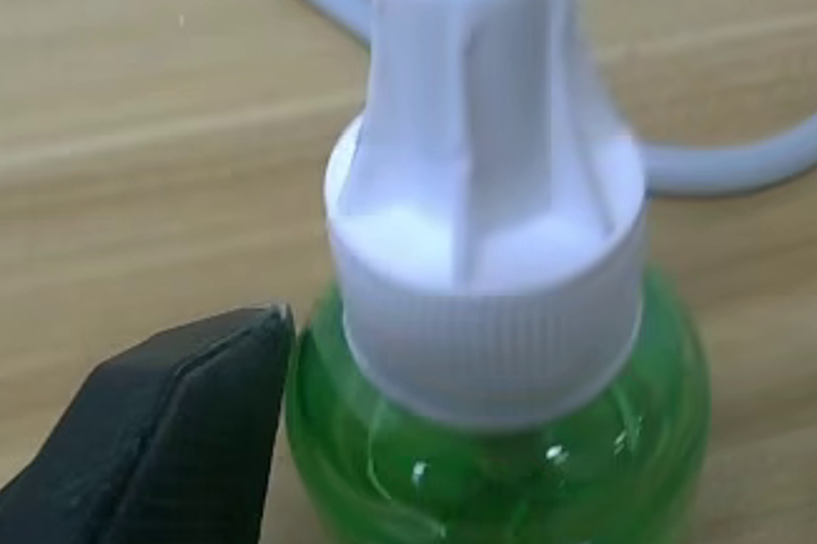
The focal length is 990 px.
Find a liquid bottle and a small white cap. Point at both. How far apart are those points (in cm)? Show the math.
Liquid bottle: pixel (497, 404), depth ≈ 8.2 cm
Small white cap: pixel (487, 179), depth ≈ 7.1 cm
Offset across the image ≈ 1.8 cm
Depth offset = 8.2 - 7.1 = 1.1 cm
Straight-line distance = √(offset across the image² + depth offset²) = √(1.8² + 1.1²) = 2.1 cm
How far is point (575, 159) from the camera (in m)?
0.072
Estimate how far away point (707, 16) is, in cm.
18.2
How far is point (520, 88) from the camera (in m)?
0.068
